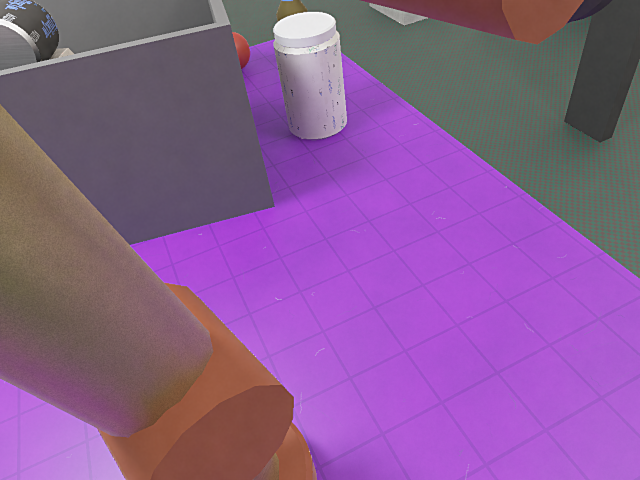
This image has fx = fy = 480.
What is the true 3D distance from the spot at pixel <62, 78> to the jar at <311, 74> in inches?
~11.4 inches
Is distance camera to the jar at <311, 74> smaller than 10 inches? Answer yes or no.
No
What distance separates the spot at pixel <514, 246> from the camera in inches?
~19.7 inches
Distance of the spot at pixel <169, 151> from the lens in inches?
~20.0 inches
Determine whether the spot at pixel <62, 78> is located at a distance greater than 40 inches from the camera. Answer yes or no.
No
